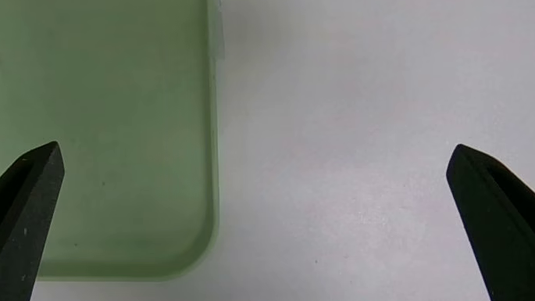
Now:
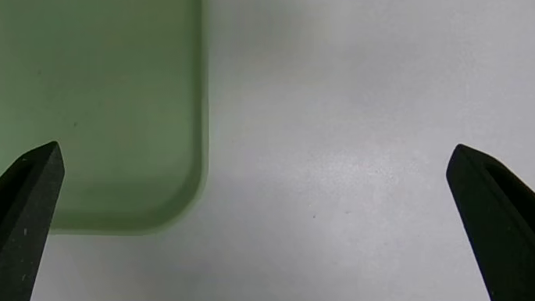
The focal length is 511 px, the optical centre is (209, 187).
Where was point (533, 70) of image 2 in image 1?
[507, 126]
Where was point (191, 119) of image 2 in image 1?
[203, 177]
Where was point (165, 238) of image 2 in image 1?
[183, 283]
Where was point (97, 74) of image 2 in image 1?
[120, 140]
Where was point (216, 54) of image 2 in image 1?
[224, 120]
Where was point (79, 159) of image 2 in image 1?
[105, 214]
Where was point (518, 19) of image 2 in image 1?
[491, 82]
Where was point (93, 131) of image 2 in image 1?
[117, 189]
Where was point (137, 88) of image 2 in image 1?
[155, 151]
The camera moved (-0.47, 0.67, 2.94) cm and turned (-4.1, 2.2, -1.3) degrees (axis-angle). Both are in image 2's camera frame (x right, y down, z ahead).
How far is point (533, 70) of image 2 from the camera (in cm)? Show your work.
Match in image 1: (507, 126)
Lens distortion: small
Without the rotation = (507, 126) rotated by (4.1, -2.2, 1.3) degrees = (486, 97)
Shift in x = 486 − 533 = -47 px
Pixels from centre = 486 − 209 = 277 px
Depth = (focal length × move right − pixels from centre × move ahead) ÷ shift = (511 × (-0.47) − 277 × 2.94) ÷ (-47) = (-240.17 − 814.38) ÷ (-47) = -1054.55 ÷ (-47) = 22.4 cm
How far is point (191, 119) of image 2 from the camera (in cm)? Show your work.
Match in image 1: (203, 177)
Lens distortion: small
Without the rotation = (203, 177) rotated by (4.1, -2.2, 1.3) degrees = (184, 140)
Shift in y = 140 − 119 = 21 px
Pixels from centre = 140 − 187 = -47 px
Depth = (focal length × move down − pixels from centre × move ahead) ÷ shift = (511 × 0.67 − (-47) × 2.94) ÷ 21 = (342.37 − (-138.18)) ÷ 21 = 480.55 ÷ 21 = 22.9 cm
